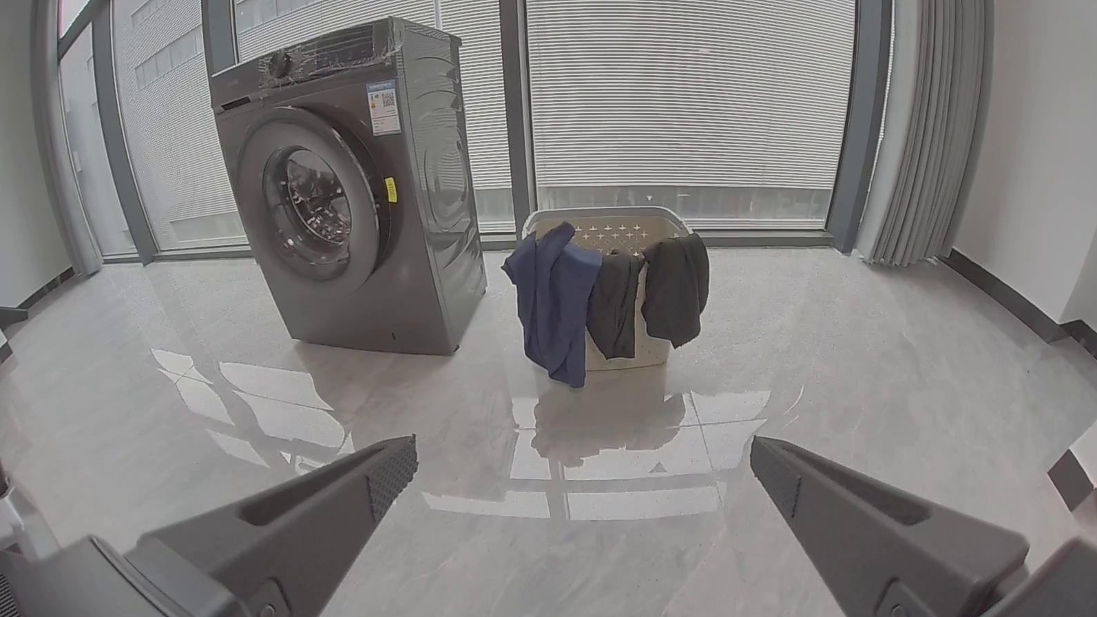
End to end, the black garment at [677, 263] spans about 9.1 inches.
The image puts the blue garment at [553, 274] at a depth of 27.4 inches.
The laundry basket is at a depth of 38.0 inches.
